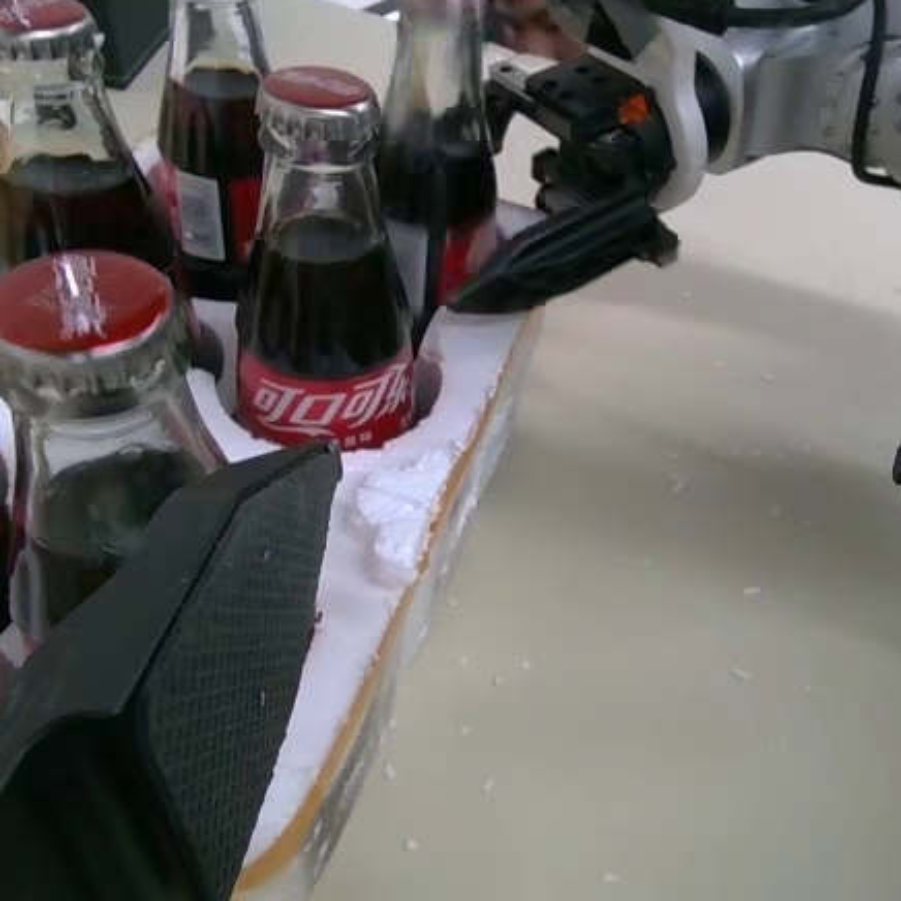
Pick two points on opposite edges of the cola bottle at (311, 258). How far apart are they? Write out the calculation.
Actual size: about 3.6 cm
Edges: (253, 258), (393, 258)
Apparent size = 393 - 253 = 140 px
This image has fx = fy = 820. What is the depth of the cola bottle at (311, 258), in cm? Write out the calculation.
Depth = focal length * actual size / apparent size = 820 * 3.6 / 140 = 21.1 cm
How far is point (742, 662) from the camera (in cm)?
30.5
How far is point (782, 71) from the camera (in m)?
0.302
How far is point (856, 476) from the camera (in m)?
0.386
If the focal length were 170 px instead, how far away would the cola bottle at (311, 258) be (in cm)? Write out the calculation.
Depth = focal length * actual size / apparent size = 170 * 3.6 / 140 = 4.4 cm
